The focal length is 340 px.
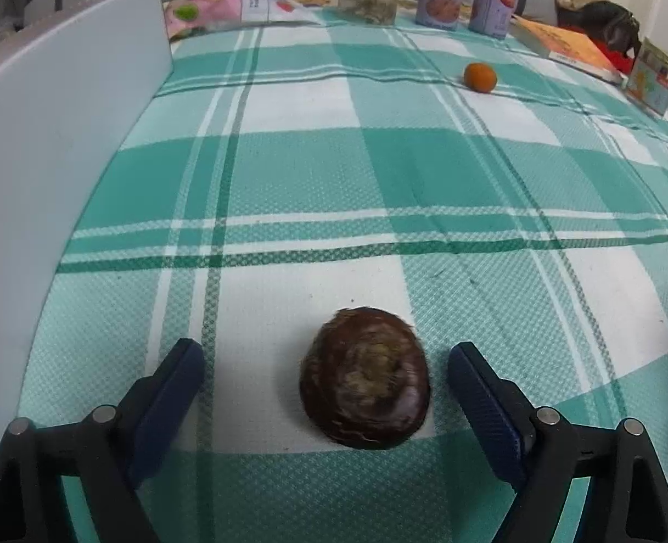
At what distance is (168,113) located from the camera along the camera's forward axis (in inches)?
8.37

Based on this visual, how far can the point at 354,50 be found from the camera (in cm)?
28.7

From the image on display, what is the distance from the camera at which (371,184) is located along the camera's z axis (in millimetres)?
171

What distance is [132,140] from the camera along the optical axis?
193 mm

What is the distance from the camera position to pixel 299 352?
121 mm

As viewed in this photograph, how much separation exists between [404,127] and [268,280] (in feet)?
0.459

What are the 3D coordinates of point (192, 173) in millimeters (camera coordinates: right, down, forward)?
(-79, -54, 173)

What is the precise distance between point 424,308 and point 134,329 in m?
0.119

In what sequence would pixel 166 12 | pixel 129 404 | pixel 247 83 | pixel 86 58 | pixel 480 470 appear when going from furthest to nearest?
pixel 166 12
pixel 247 83
pixel 86 58
pixel 480 470
pixel 129 404

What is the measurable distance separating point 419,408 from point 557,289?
10.1 centimetres

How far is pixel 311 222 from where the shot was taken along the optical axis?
0.509 feet

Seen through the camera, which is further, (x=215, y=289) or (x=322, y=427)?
(x=215, y=289)

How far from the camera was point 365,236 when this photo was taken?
0.152 meters

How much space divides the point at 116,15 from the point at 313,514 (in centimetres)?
29.2

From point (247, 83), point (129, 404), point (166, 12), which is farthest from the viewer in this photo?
point (166, 12)

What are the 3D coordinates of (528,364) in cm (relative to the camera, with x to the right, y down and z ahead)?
(8.0, 3.9, 11.9)

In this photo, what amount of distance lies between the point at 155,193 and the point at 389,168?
5.14 inches

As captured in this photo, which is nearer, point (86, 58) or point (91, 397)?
point (91, 397)

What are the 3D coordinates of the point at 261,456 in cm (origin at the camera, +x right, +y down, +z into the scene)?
(-2.3, 6.2, 9.9)

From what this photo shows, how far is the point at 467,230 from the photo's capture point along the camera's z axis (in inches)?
6.18

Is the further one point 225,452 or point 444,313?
point 444,313

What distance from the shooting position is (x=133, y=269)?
136 millimetres

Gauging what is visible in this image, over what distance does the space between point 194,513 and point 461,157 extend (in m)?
0.222
